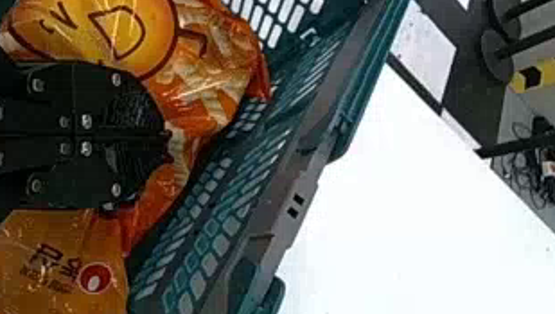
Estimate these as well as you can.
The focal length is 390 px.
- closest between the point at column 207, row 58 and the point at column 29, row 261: point at column 29, row 261
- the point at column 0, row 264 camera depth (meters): 0.204
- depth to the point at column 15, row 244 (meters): 0.206
